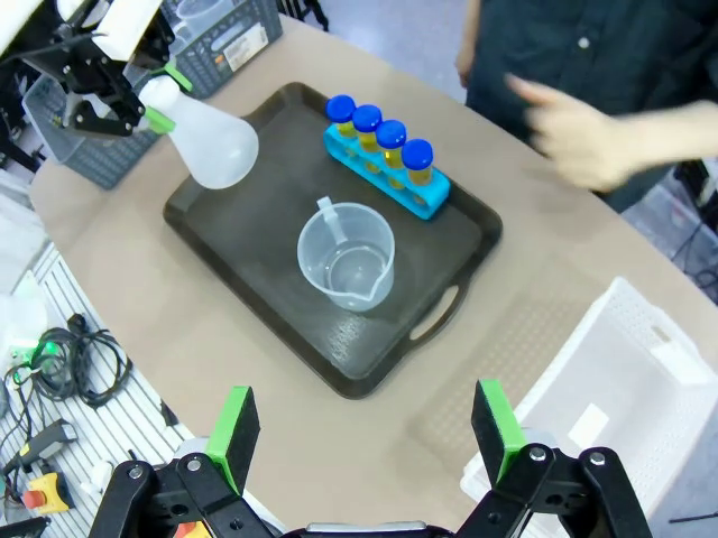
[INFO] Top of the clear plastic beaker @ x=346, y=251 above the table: 4 inches
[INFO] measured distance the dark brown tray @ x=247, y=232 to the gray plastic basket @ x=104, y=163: 11 inches
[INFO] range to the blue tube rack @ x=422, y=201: 19 inches
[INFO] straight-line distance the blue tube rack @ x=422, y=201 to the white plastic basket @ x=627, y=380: 14 inches
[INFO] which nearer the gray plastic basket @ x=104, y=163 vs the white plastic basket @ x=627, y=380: the white plastic basket
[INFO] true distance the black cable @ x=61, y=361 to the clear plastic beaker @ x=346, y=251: 25 inches
